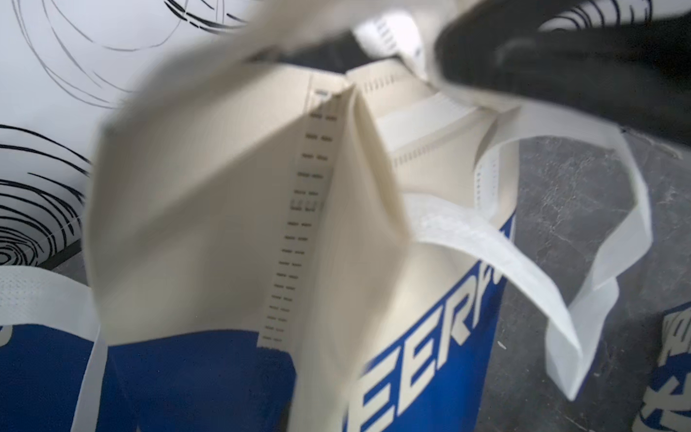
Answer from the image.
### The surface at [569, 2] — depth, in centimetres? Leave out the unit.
7.9

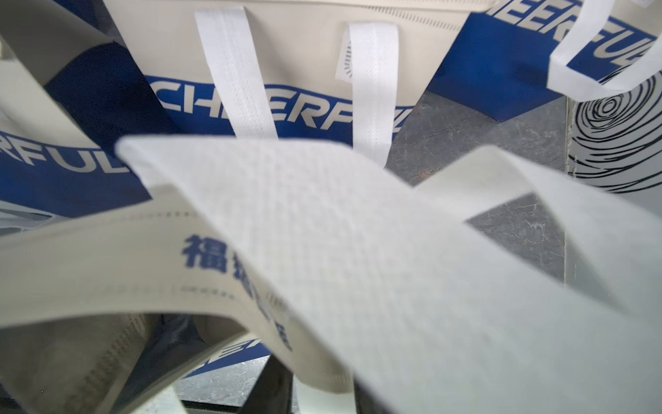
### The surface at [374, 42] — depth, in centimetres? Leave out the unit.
12.4

